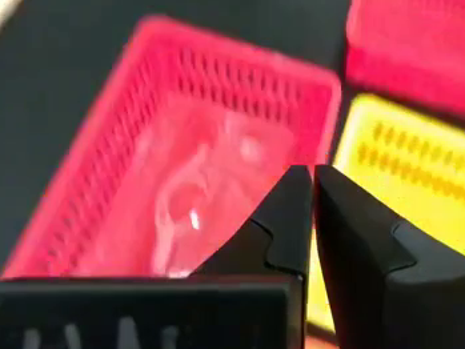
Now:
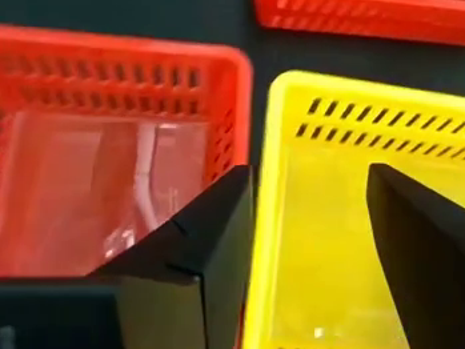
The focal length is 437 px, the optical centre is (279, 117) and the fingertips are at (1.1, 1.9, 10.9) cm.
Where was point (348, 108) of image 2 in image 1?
[404, 137]
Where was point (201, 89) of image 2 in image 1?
[301, 107]
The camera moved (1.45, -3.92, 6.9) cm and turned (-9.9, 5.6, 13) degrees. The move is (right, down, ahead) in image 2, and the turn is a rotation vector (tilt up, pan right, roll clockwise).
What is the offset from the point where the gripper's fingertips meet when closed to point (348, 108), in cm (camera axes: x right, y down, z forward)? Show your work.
Same point in image 1: (404, 137)
Lens distortion: small
With the camera's turn undone = (404, 137) rotated by (9.9, -5.6, -13) degrees = (353, 38)
Parallax in y = 38 - 108 = -70 px
Pixels from centre = 38 - 117 = -79 px
Depth = (focal length × move down - pixels from centre × move ahead) / parallax = (437 × (-3.92) - (-79) × 6.9) / (-70) = (-1713.04 - (-545.1)) / (-70) = -1167.94 / (-70) = 16.7 cm
Right of the camera = (x - centre x) × depth / focal length = (348 - 279) × 16.7 / 437 = 2.6 cm
Down from the camera = (y - centre y) × depth / focal length = (108 - 117) × 16.7 / 437 = -0.3 cm
From the fingertips = (right, down, depth) - fingertips = (2.6, -0.3, 16.7) - (1.1, 1.9, 10.9) = (1.5, -2.2, 5.8) cm
Between the fingers? no
